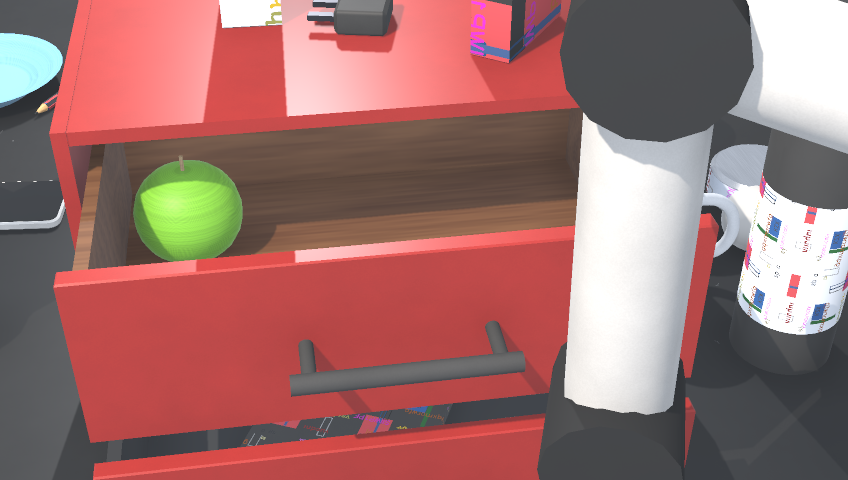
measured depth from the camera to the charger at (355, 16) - 73.9 cm
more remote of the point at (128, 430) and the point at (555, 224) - The point at (555, 224)
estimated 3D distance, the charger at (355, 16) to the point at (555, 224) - 19.5 cm
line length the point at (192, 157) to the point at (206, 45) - 9.4 cm
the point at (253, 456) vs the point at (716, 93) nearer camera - The point at (716, 93)
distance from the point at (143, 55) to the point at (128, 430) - 25.1 cm
